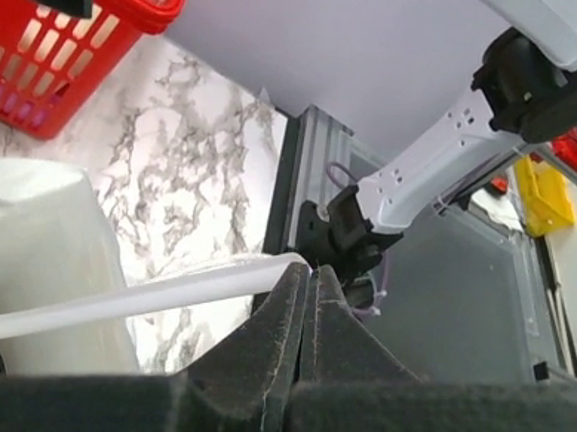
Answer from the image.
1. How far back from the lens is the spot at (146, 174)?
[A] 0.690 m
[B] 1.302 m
A
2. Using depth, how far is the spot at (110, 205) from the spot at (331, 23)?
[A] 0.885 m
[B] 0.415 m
B
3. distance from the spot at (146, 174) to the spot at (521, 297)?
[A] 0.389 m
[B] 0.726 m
B
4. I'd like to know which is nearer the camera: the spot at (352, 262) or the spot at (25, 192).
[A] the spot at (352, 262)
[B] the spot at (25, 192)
B
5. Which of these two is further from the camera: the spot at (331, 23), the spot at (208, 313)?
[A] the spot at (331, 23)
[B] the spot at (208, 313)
A
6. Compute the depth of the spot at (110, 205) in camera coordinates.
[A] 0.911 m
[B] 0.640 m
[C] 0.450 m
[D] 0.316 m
B
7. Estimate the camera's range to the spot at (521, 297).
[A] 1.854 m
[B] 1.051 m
B
